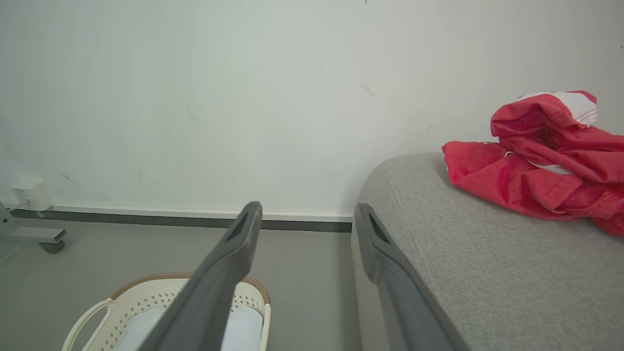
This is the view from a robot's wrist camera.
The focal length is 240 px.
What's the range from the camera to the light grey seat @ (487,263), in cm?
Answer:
Depth: 23.1 cm.
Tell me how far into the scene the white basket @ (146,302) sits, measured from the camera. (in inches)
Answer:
Approximately 18.3 in.
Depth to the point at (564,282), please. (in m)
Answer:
Somewhere near 0.198 m.
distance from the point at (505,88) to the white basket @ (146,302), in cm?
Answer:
I get 89.1 cm.
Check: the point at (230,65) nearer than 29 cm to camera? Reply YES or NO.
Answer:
NO
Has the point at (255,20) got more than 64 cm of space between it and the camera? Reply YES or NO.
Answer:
NO
